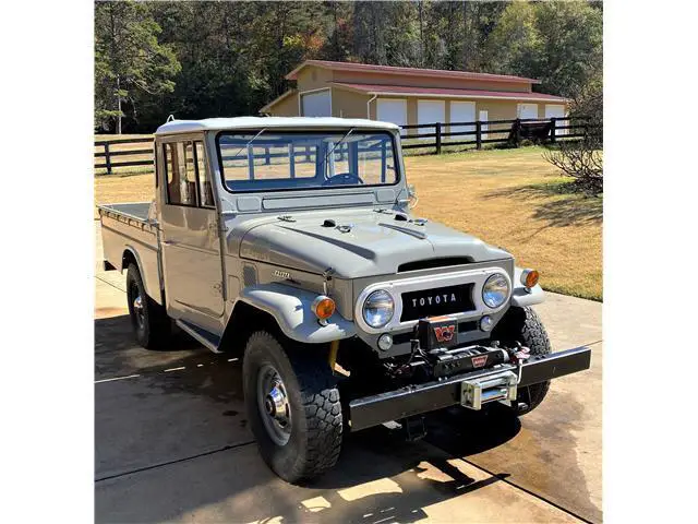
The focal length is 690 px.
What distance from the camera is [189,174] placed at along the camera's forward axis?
4914 millimetres

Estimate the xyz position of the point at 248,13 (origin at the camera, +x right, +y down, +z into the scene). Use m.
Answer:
(-5.89, -14.48, 40.22)

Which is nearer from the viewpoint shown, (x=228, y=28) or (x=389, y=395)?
(x=389, y=395)

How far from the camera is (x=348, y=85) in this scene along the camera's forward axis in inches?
993

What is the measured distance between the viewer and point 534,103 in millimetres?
30203

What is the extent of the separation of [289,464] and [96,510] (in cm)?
100

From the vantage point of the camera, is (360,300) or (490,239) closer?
(360,300)

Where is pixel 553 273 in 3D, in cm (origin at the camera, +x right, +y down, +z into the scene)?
(264, 15, 889)

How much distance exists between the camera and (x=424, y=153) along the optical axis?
2336cm

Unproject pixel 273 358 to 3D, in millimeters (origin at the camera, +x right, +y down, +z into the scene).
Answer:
(-410, 522, 3730)

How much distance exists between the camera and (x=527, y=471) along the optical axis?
3.88 meters

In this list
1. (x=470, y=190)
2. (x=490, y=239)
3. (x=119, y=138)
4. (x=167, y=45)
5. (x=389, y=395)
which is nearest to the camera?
(x=389, y=395)

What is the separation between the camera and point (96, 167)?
21.2m

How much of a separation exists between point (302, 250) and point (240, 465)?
50.6 inches

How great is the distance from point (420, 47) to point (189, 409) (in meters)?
40.8

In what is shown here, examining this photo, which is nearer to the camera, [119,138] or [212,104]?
[119,138]

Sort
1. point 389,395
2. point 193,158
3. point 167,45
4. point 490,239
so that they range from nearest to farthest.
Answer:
point 389,395, point 193,158, point 490,239, point 167,45

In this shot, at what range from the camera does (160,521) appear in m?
3.39

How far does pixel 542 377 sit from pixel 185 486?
6.72 feet

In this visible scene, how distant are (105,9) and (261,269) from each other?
28585 millimetres

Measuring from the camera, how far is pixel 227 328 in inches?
170

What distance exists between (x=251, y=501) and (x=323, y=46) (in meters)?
40.1

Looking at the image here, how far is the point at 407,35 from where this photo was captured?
4231cm
